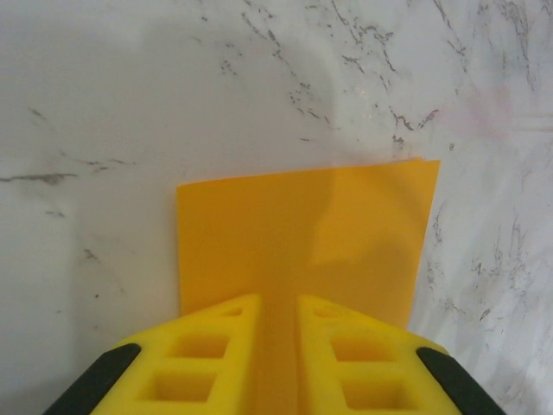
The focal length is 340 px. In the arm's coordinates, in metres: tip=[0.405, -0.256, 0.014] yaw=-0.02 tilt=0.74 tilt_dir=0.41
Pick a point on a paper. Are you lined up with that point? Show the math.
Paper: at (302, 225)
Going straight down, the gripper lands at: (274, 308)
Error right in the image ≈ 0.010 m
Error up in the image ≈ 0.023 m
Image right, in the arm's axes = (cos(yaw), sin(yaw)) = (cos(-0.02), sin(-0.02)) = (1.000, -0.020)
Image up, in the arm's axes = (-sin(yaw), cos(yaw)) = (0.020, 1.000)
Move = error right × image right + error up × image up = 0.010 × (1.000, -0.020) + 0.023 × (0.020, 1.000) = (0.010, 0.023) m
New position = tip + move = (0.405, -0.256) + (0.010, 0.023) = (0.415, -0.233) m
Distance to move = √(0.010² + 0.023²) = 0.025 m
Lined up (within 0.02 m)? 0.025 ≥ 0.02, so no
